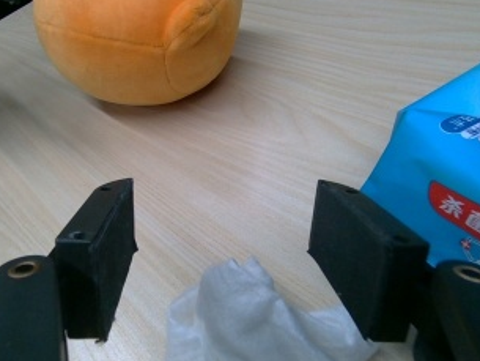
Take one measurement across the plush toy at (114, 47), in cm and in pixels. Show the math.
True span ≈ 12.4 cm
Opposite edges: (43, 47), (232, 47)
Span in pixels = 232 - 43 = 189 px
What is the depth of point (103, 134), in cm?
25.4
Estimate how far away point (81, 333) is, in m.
0.07
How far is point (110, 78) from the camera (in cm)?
21.7
